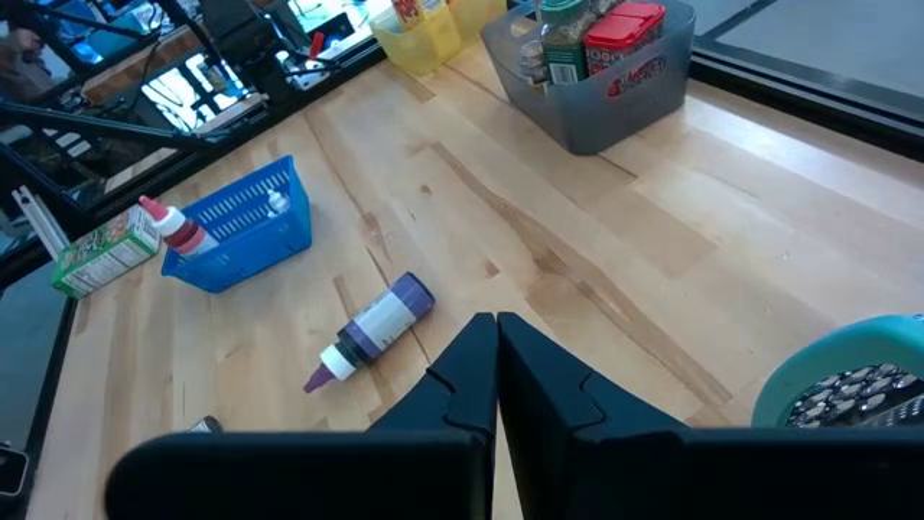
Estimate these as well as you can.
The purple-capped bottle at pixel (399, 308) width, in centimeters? 3.4 cm
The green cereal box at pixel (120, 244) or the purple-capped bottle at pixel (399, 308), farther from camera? the green cereal box
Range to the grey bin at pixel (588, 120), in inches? 16.0 in
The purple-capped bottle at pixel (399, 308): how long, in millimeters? 121 mm
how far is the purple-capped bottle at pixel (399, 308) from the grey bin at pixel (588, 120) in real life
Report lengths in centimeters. 22.9 cm
